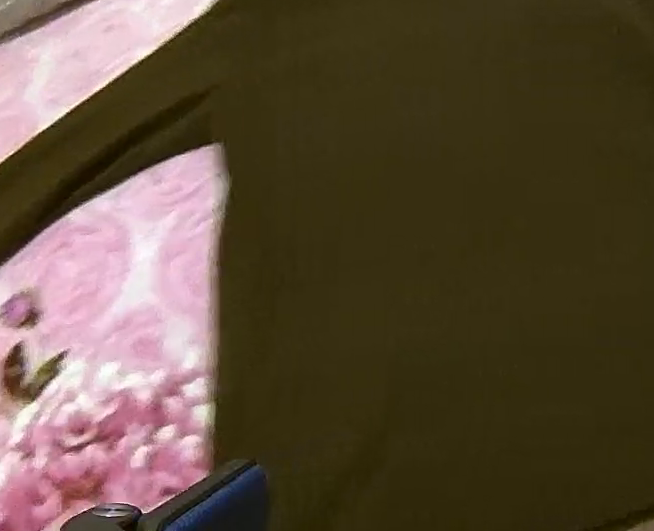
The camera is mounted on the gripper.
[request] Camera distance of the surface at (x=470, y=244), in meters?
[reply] About 0.479 meters
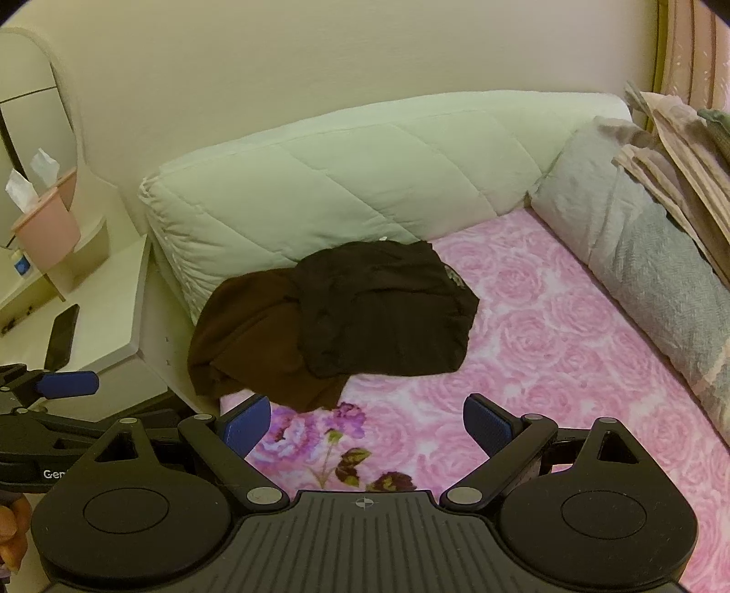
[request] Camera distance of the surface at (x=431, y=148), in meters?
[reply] About 0.591 meters
